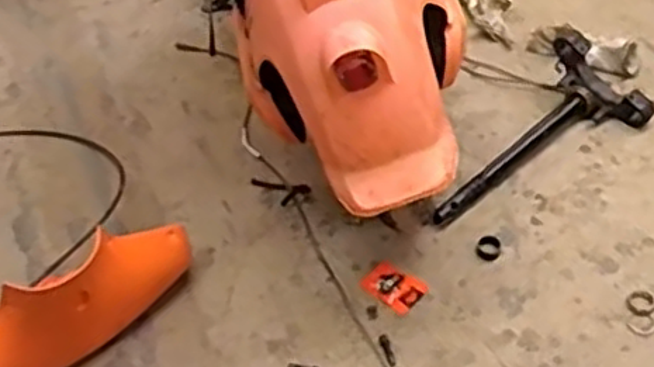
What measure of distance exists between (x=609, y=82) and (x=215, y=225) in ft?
2.066

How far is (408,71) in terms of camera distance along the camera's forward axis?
790 mm

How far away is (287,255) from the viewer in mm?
1050

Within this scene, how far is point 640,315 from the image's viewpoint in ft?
3.129

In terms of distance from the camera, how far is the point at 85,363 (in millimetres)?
937

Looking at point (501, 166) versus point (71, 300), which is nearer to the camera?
point (71, 300)

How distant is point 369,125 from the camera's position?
0.799m

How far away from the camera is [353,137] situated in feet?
2.648

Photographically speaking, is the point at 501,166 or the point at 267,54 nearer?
the point at 267,54

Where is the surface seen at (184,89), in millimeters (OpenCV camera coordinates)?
(-219, -146, 1294)

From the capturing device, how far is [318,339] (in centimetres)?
96.1

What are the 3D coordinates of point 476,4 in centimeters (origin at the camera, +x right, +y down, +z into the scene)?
(25.4, -30.4, 139.7)

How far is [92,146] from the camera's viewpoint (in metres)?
1.218

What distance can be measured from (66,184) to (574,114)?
0.720 metres

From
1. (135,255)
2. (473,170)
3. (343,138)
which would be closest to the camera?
(343,138)

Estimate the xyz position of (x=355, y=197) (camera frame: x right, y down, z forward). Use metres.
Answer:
(0.028, 0.014, 0.825)

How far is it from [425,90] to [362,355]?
0.319 m

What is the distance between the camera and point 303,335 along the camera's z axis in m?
0.967

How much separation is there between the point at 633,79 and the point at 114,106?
791 mm

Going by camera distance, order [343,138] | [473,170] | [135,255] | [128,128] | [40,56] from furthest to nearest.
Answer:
1. [40,56]
2. [128,128]
3. [473,170]
4. [135,255]
5. [343,138]

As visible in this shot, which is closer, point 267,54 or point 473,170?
point 267,54

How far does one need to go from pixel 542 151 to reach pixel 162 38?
2.133 feet

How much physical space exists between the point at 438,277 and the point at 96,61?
69.4cm
